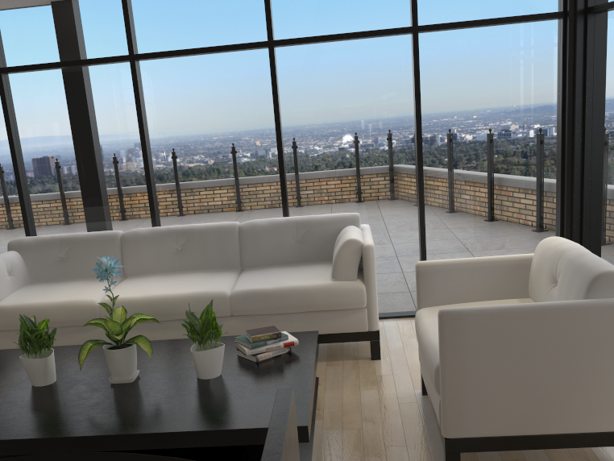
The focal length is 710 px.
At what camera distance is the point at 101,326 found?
3377mm

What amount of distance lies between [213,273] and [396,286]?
1.40 m

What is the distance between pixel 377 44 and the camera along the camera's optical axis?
5.08 metres

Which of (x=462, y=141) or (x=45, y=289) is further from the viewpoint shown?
(x=462, y=141)

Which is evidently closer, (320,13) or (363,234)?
(363,234)

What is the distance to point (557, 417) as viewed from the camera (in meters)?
2.86

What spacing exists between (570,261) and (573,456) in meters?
0.85

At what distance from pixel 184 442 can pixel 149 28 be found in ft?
10.9

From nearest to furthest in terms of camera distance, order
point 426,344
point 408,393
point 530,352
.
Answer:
1. point 530,352
2. point 426,344
3. point 408,393

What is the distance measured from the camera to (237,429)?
278 centimetres

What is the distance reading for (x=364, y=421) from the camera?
11.7 feet

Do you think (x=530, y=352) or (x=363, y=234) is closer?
(x=530, y=352)

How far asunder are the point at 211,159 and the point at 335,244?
1.19 m

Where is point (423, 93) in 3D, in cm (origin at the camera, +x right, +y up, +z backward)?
(81, 94, -512)

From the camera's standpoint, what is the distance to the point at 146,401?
3137 millimetres

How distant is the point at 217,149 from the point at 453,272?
2.23m

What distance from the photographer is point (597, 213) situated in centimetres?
500

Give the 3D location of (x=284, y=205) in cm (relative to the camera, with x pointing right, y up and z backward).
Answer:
(-17, 18, -523)

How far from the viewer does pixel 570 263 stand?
313 cm

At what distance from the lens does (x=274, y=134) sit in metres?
5.21

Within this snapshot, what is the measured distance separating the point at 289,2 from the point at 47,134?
2.00 meters

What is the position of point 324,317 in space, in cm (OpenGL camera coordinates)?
(11, -55, -443)

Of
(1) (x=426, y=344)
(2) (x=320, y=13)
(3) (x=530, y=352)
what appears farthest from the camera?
(2) (x=320, y=13)
